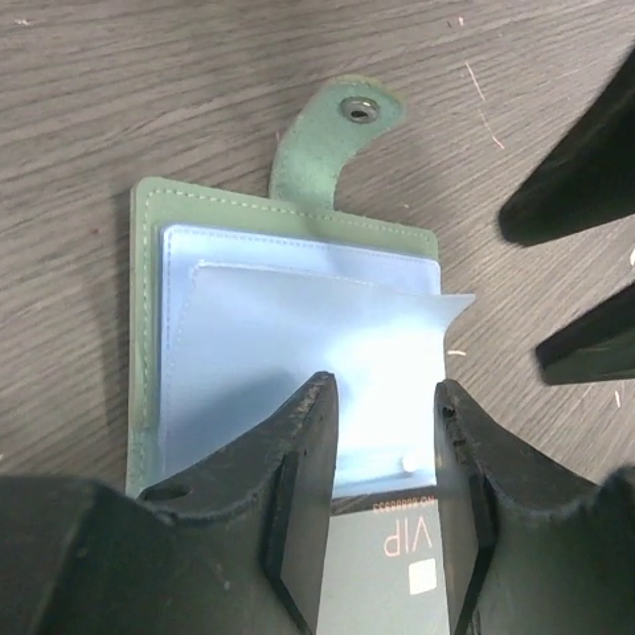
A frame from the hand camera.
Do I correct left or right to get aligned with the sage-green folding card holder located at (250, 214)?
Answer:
Left, I think.
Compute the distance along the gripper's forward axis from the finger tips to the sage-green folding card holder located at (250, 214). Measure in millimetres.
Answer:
Looks like 37 mm.
